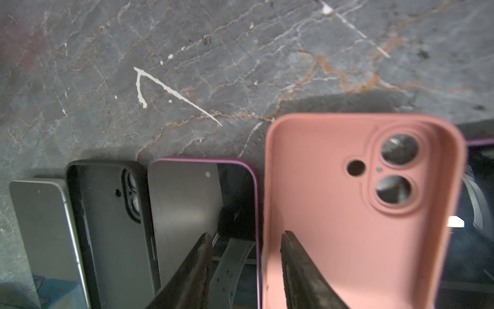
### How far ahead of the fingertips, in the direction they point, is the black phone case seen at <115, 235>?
Around 2.9 cm to go.

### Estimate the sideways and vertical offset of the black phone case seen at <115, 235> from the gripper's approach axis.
Move the gripper 10.1 cm to the left and 2.9 cm down.

